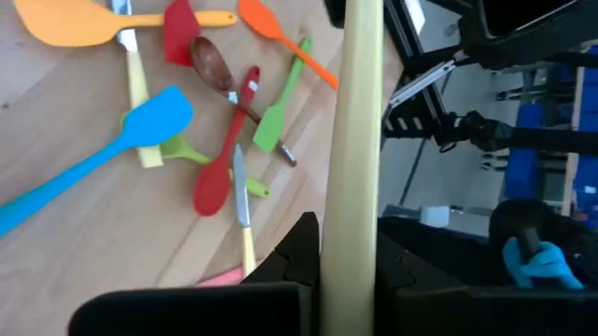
1. How far off is the cream handle @ (x=350, y=219) from the point at (x=344, y=245)?
6 mm
2. Distance of the cream handle @ (x=350, y=219) from the lens?
68 mm
3. i need the depth for the point at (x=422, y=213)
980 mm
